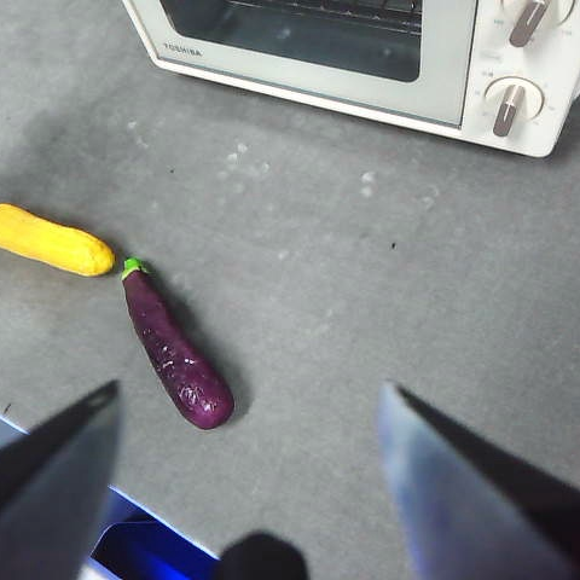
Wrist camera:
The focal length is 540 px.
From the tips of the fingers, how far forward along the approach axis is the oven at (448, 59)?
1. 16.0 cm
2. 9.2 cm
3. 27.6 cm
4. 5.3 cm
3. 27.6 cm
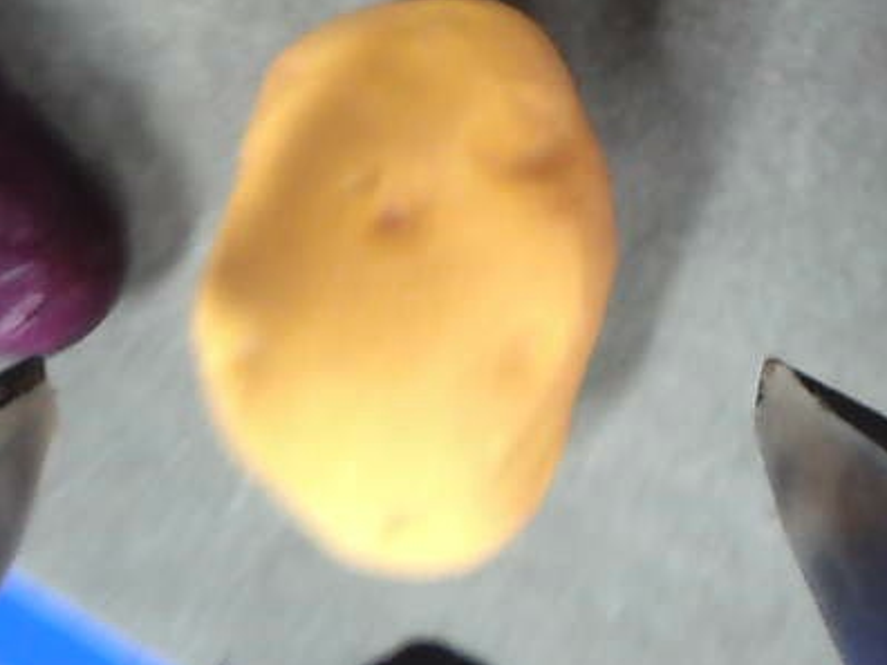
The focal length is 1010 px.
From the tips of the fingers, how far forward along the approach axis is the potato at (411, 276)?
1.0 cm
